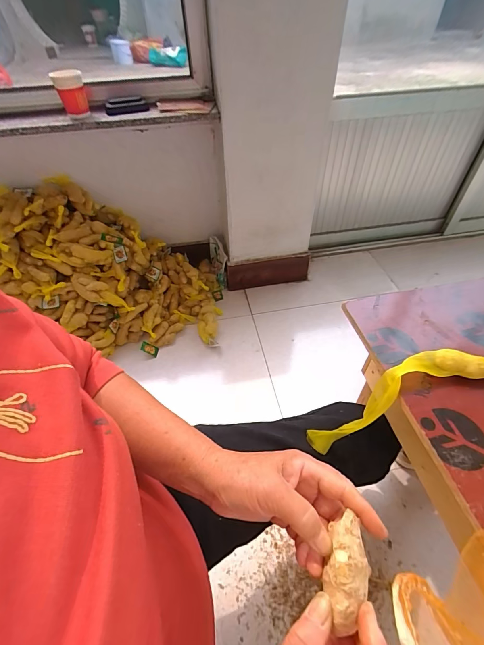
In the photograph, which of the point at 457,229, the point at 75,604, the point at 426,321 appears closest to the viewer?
the point at 75,604

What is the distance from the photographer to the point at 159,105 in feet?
2.72

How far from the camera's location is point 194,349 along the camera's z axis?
103.1 centimetres

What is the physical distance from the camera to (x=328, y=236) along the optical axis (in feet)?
4.54

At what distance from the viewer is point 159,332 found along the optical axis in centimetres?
103.6

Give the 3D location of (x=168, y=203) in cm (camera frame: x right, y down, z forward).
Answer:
(-28.7, -46.5, 119.2)

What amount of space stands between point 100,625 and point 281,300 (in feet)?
3.56

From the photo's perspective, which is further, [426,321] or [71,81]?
[71,81]

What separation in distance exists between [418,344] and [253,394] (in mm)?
584

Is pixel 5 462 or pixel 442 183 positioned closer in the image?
pixel 5 462

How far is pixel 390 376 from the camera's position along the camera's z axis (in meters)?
0.40

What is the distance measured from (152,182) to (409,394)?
1118mm

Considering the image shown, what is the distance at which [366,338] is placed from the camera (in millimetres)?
455

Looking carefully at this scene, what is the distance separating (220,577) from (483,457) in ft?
1.90

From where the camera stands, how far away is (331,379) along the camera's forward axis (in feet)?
3.15

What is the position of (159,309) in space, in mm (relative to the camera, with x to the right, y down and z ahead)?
(-282, -44, 1052)

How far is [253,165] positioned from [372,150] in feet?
1.86

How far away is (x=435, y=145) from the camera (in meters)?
1.24

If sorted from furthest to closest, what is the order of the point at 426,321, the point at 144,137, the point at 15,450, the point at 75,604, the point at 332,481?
the point at 144,137 > the point at 426,321 > the point at 332,481 > the point at 15,450 > the point at 75,604

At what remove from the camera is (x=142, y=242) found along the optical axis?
3.456 ft

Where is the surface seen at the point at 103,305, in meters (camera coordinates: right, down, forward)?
(-0.441, -0.053, 0.970)

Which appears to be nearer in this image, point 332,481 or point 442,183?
point 332,481

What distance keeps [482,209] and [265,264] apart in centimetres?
110.0
